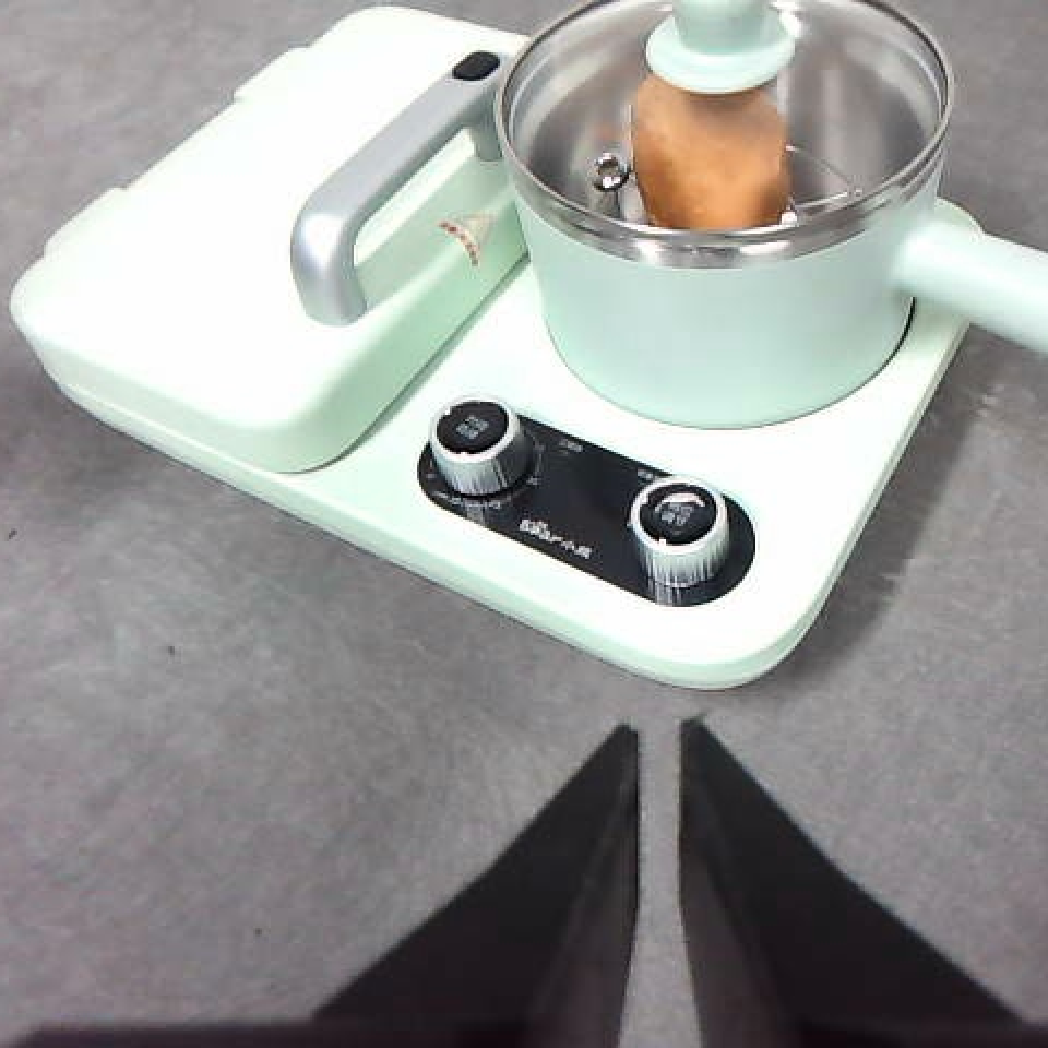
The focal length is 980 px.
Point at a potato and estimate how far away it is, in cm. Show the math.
Position in the image: (708, 156)
Opposite edges: (634, 153), (784, 153)
Span in the image = 784 - 634 = 150 px
Physical span: about 5.4 cm
Depth = focal length * physical span / span in the image = 980 * 5.4 / 150 = 35.3 cm
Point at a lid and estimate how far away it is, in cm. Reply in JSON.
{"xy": [728, 101], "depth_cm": 33.2}
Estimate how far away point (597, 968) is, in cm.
8.9
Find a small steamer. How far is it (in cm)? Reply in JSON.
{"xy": [728, 308], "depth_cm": 32.4}
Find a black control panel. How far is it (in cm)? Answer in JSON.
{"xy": [592, 505], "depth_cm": 35.6}
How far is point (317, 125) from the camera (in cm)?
45.1
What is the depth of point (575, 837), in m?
0.09
